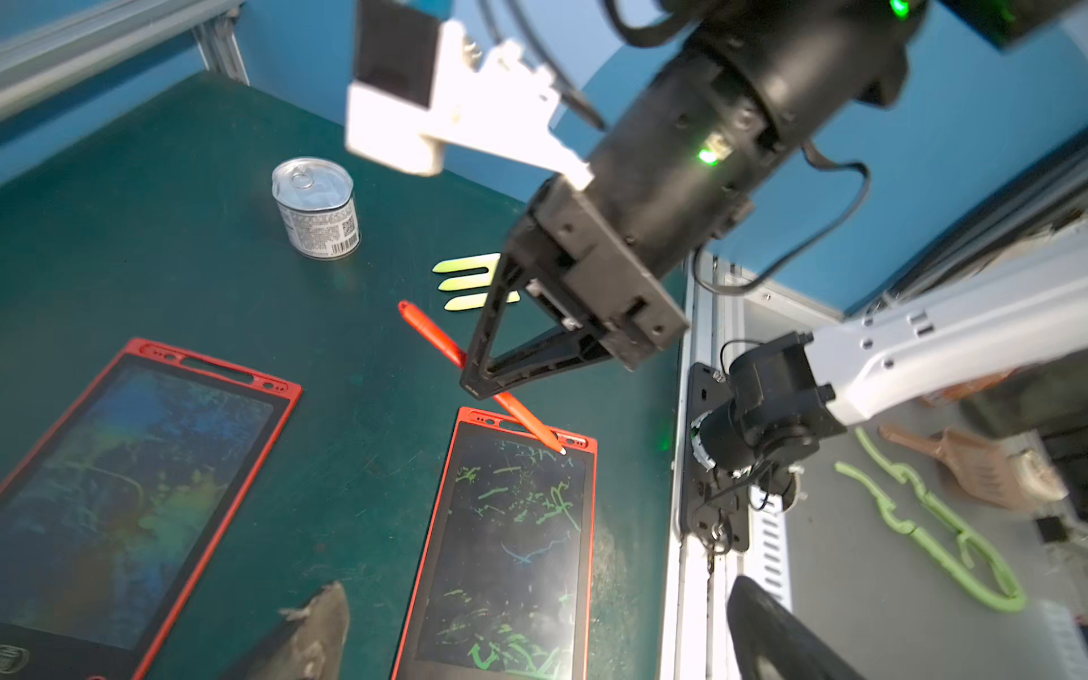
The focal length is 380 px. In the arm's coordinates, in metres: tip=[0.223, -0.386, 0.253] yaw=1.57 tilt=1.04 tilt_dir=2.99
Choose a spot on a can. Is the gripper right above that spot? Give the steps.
Can: pixel (315, 206)
Spot straight below the gripper: (462, 611)
Error right in the picture ≈ -0.175 m
Error up in the picture ≈ 0.313 m
Picture right, in the arm's axes = (cos(yaw), sin(yaw)) = (cos(1.57), sin(1.57)) = (0.001, 1.000)
Picture up, in the arm's axes = (-sin(yaw), cos(yaw)) = (-1.000, 0.001)
Move = error right × picture right + error up × picture up = -0.175 × (0.001, 1.000) + 0.313 × (-1.000, 0.001) = (-0.313, -0.175) m
New position = tip + move = (0.223, -0.386) + (-0.313, -0.175) = (-0.090, -0.561) m
Distance to move = √((-0.313)² + (-0.175)²) = 0.359 m
Lined up (within 0.02 m)? 0.359 ≥ 0.02, so no
